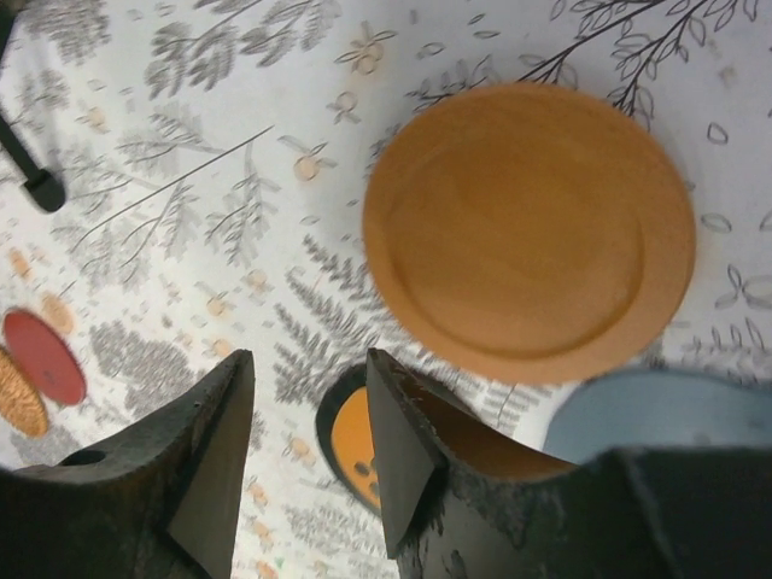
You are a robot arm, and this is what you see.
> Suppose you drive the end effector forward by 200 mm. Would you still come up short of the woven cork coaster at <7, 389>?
No.
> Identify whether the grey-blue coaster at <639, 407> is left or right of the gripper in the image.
right
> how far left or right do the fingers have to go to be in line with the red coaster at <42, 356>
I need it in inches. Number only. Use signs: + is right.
-7.4
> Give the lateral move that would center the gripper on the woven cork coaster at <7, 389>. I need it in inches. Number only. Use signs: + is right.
-9.8
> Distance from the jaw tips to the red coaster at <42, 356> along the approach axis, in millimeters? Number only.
118
